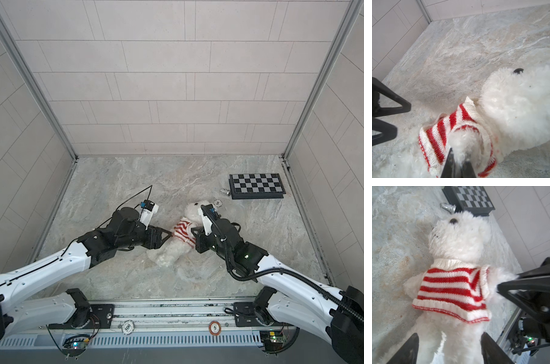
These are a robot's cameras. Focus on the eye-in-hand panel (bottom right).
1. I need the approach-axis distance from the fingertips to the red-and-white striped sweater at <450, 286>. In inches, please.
Close to 2.7 inches.
